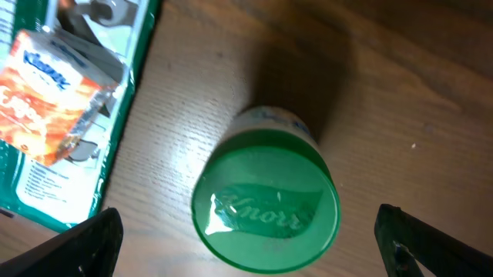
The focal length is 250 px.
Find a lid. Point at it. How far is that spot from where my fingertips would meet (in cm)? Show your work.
Where the fingertips would meet: at (243, 229), depth: about 9.5 cm
Lid: at (266, 210), depth: about 10.8 cm
Ahead = object depth - fingertip depth = 10.8 - 9.5 = 1.3 cm
Right of the fingertips: about 1.0 cm
Down from the fingertips: about -0.3 cm
Straight-line distance = sqrt(ahead^2 + right^2 + down^2) = sqrt(1.3^2 + 1.0^2 + (-0.3)^2) = 1.7 cm
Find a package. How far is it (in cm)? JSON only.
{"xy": [57, 89], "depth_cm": 14.9}
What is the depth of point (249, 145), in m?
0.103
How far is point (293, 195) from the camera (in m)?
0.104
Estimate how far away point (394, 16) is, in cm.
15.2
